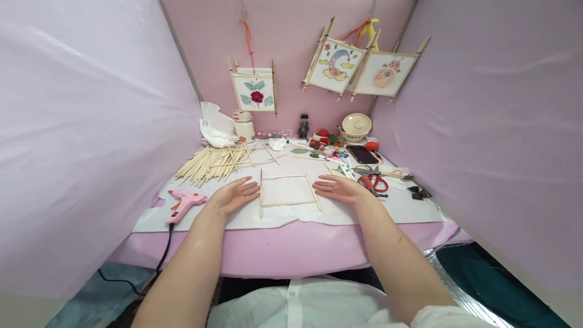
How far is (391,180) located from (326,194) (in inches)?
9.97

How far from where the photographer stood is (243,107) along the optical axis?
611mm

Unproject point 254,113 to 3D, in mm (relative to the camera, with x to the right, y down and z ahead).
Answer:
(-172, -306, 764)

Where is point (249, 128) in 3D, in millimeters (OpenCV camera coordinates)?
(-192, -208, 740)

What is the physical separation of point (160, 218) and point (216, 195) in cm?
18.5

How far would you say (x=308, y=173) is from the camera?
557 mm

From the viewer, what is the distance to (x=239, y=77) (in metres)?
0.539

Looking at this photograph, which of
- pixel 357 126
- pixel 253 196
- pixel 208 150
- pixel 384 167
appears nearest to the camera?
pixel 253 196

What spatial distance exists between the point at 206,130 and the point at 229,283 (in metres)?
0.706

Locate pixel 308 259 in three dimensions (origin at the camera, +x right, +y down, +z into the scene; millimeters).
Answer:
(34, 265, 325)

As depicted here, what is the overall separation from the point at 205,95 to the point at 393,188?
86.9 cm

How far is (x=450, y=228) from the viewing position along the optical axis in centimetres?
44.0

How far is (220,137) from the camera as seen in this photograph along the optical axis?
2.332 ft

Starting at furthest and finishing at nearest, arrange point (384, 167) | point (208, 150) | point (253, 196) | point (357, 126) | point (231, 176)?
point (357, 126), point (208, 150), point (384, 167), point (231, 176), point (253, 196)

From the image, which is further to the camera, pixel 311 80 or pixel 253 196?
pixel 311 80

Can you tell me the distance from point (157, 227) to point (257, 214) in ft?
0.786

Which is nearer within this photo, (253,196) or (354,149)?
(253,196)

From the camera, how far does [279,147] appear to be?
713mm

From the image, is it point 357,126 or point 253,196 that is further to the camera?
point 357,126

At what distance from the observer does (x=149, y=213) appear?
1.310ft

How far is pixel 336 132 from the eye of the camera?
875 mm

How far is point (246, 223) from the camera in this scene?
1.243 feet

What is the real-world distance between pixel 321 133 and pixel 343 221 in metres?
0.580
